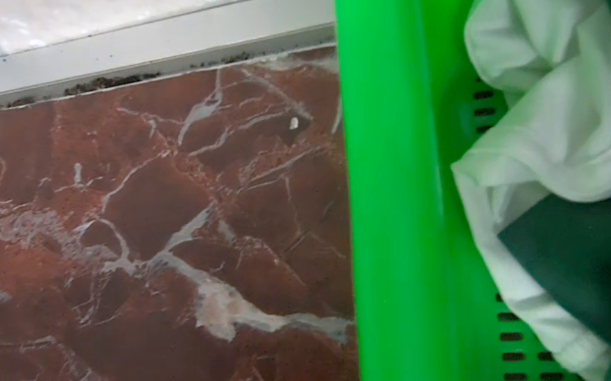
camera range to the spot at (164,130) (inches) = 8
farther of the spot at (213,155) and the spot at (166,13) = spot at (166,13)
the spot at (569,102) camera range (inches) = 6
